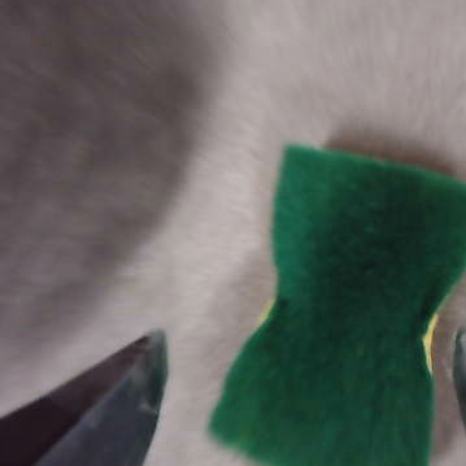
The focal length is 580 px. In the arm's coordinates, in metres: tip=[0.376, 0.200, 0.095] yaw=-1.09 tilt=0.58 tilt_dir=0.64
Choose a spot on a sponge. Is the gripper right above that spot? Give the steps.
Sponge: at (329, 396)
Spot straight below the gripper: (326, 345)
Error right in the image ~ 0.001 m
Error up in the image ~ -0.016 m
Image right, in the arm's axes = (cos(yaw), sin(yaw)) = (cos(-1.09), sin(-1.09)) = (0.462, -0.887)
Image up, in the arm's axes = (-sin(yaw), cos(yaw)) = (0.887, 0.462)
Move = error right * image right + error up * image up = 0.001 * (0.462, -0.887) + (-0.016) * (0.887, 0.462) = (-0.014, -0.008) m
Target = tip + move = (0.376, 0.200) + (-0.014, -0.008) = (0.362, 0.192) m
Length of the move = sqrt((-0.014)**2 + (-0.008)**2) = 0.016 m
Lined up (within 0.02 m)? 0.016 < 0.02, so yes
